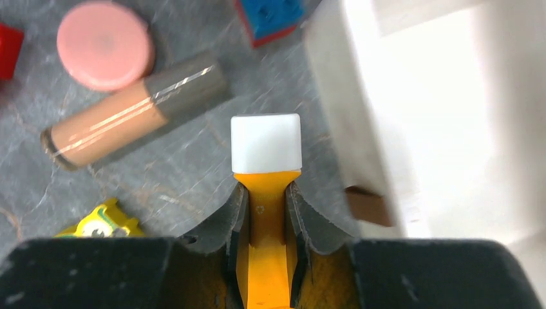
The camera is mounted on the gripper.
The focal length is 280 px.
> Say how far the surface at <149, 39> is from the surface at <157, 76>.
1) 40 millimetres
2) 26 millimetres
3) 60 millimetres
2) 26 millimetres
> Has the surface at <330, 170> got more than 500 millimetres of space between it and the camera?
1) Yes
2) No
2) No
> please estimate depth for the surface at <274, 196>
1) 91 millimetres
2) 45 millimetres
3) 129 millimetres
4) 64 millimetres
3) 129 millimetres
